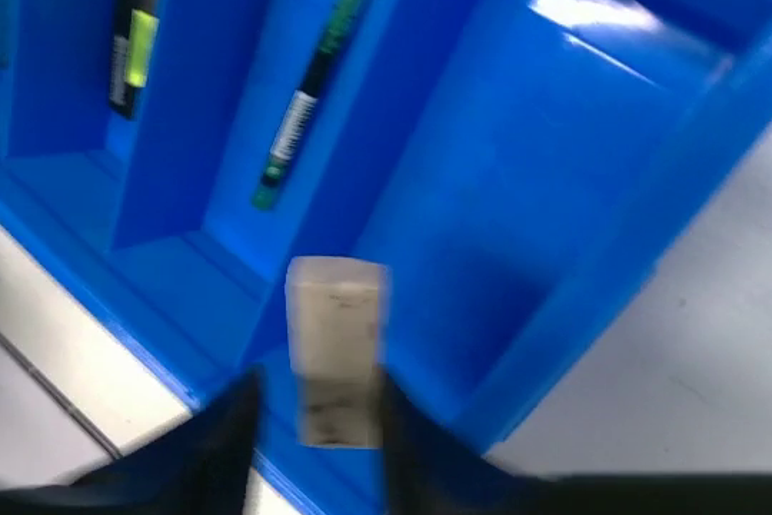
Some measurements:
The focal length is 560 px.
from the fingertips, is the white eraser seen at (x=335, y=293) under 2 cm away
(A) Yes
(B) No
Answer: B
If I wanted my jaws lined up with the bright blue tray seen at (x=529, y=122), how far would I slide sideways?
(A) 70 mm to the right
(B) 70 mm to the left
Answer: A
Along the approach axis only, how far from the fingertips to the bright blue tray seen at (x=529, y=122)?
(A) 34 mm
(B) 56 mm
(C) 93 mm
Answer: C
